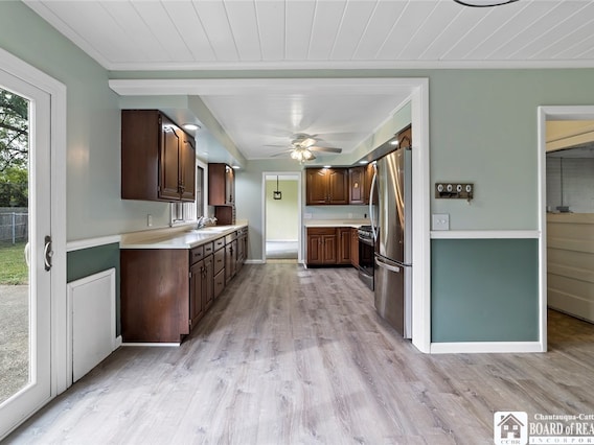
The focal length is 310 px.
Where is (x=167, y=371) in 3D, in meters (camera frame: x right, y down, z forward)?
(-0.96, 1.11, 2.32)

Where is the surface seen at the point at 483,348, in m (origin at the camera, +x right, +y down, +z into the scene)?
(1.58, 1.07, 2.69)

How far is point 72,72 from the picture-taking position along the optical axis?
221cm

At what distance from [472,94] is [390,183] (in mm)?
996

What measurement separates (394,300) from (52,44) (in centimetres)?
336

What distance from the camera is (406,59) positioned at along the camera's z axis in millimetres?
2591

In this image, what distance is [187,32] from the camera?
7.07 feet

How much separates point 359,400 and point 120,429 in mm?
1371

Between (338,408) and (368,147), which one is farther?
(368,147)

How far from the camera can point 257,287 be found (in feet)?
16.1

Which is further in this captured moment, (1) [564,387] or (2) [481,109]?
(2) [481,109]

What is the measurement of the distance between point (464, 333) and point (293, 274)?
366 cm

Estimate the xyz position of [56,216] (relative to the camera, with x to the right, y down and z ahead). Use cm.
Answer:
(-155, -4, 200)

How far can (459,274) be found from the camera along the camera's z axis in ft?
8.85

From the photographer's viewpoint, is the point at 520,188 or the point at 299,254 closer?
the point at 520,188

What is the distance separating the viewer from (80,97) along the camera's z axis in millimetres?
2288

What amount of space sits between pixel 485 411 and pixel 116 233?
3.04 m

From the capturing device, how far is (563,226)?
11.9ft

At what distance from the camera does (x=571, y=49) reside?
2.47m

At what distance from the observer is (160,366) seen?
2.41 meters

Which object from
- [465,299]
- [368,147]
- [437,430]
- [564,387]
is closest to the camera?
[437,430]

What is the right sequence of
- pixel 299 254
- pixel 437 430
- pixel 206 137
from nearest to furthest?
pixel 437 430 → pixel 206 137 → pixel 299 254

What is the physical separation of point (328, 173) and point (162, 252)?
4.73 meters
